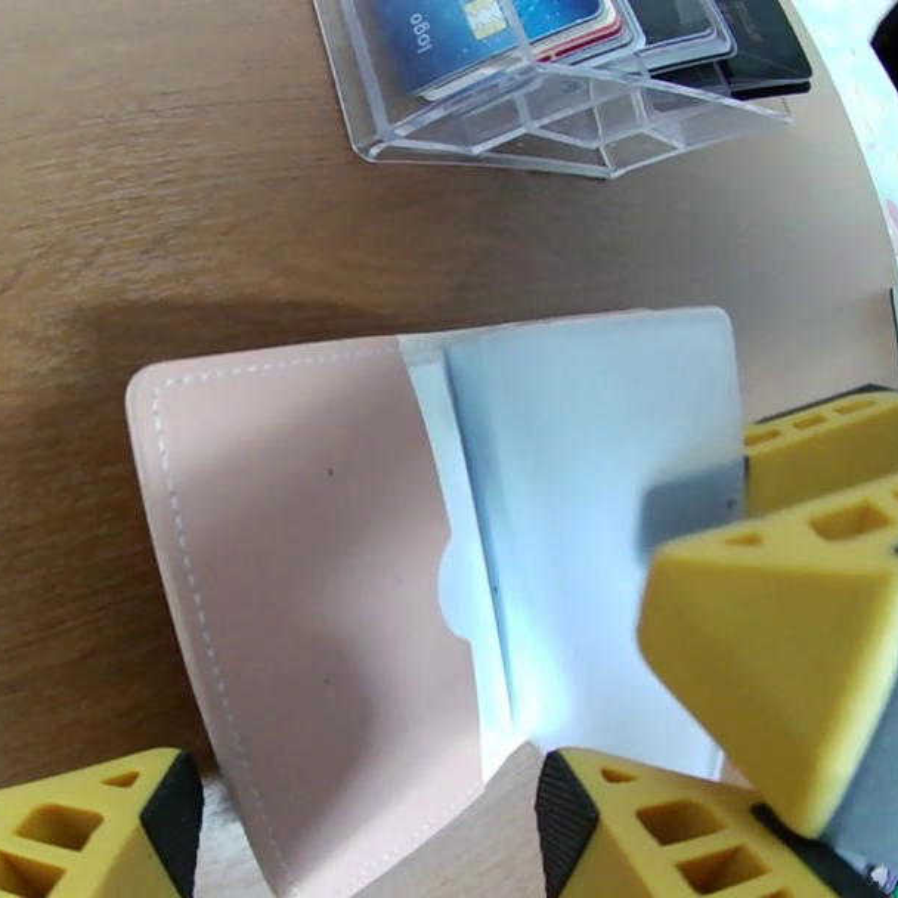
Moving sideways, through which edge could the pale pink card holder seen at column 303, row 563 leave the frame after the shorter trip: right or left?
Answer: left
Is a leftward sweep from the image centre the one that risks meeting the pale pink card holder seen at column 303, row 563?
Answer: yes
